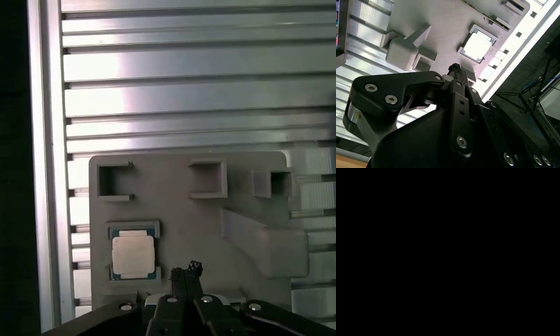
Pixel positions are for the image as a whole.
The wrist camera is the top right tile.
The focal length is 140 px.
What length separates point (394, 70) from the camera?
0.329 meters

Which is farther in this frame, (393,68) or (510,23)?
(393,68)

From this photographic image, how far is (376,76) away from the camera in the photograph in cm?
8.5

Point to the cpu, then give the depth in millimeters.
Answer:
(478, 47), 266 millimeters

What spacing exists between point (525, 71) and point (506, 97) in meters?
0.291

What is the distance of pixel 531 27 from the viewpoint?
0.263 meters

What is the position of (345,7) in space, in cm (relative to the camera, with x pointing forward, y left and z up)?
(24.5, 18.1, 13.5)

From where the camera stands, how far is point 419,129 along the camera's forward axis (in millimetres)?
69

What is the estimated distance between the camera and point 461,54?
0.280 m

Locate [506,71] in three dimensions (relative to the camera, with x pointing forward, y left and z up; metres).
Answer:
(0.313, -0.133, 0.026)

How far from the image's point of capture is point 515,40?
0.278 m

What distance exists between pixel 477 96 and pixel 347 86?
371 mm

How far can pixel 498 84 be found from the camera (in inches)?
13.12

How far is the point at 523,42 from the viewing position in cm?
27.8

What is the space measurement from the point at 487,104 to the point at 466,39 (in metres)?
0.187

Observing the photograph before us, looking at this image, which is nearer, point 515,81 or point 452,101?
point 452,101

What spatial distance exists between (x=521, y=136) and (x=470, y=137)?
0.047m

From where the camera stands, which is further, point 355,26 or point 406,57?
point 355,26
